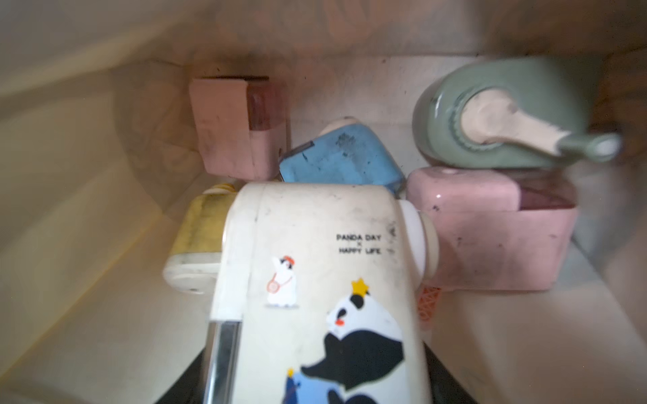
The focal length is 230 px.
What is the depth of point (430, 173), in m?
0.147
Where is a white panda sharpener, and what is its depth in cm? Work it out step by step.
Location: (321, 280)
Endpoints: (213, 293), (414, 293)
Size in pixels = 414 − 213 = 201 px
Real size ≈ 6.3 cm
Distance = focal length × real size ÷ size in pixels = 230 × 6.3 ÷ 201 = 7.2 cm
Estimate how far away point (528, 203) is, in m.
0.129
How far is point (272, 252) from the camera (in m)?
0.076
